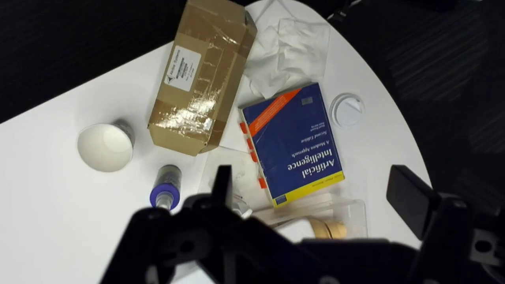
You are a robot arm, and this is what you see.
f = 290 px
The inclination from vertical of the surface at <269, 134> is 89°.
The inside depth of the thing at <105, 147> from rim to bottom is 10 centimetres.
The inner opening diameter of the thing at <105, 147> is 8 centimetres.
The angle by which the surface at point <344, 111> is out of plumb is 89°.
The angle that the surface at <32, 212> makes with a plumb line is 90°.
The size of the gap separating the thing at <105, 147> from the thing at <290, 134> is 21 centimetres.
